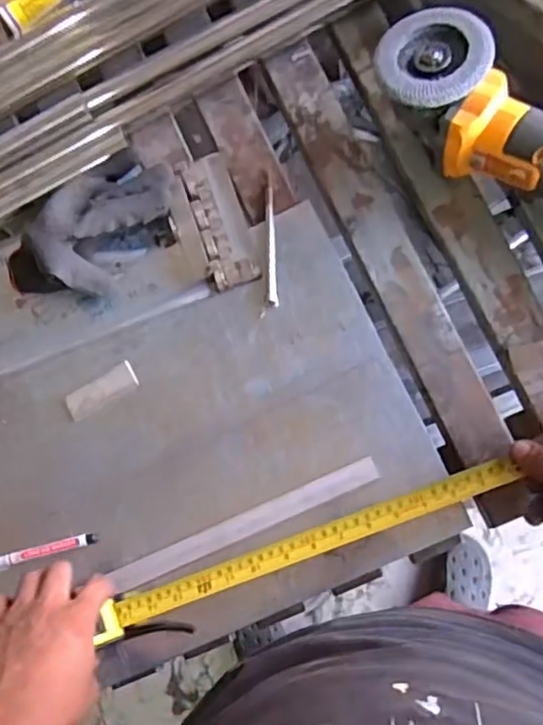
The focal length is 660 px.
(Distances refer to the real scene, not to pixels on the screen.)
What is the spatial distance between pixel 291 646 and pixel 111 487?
277mm

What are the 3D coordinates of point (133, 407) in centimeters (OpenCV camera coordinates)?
(-13.7, 4.6, 64.4)

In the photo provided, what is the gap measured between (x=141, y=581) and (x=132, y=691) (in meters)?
0.987

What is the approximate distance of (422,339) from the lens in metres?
0.632

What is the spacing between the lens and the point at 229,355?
65.3 cm

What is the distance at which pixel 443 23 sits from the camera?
0.599 meters

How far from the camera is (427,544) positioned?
0.586m

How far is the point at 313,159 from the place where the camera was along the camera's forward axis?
68.6 cm

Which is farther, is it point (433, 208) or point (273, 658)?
point (433, 208)

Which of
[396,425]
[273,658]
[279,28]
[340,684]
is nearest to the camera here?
[340,684]

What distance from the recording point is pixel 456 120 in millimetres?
597

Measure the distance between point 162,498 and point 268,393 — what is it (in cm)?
14.7

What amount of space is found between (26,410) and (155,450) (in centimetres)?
13.5

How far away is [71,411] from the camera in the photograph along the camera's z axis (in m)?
0.636

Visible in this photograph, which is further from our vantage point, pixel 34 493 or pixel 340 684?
pixel 34 493

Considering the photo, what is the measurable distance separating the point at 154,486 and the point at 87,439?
80mm

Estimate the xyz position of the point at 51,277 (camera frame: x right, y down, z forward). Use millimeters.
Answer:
(-204, -76, 616)

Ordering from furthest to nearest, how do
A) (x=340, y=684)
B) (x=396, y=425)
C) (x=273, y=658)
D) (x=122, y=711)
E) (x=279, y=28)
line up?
(x=122, y=711) → (x=279, y=28) → (x=396, y=425) → (x=273, y=658) → (x=340, y=684)

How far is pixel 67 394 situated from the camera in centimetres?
63.9

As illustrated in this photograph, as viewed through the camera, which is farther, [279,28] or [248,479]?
[279,28]

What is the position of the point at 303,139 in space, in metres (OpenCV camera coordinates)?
(0.029, -0.213, 0.690)

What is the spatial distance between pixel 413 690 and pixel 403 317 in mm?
375

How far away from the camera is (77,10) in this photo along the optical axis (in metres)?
0.742
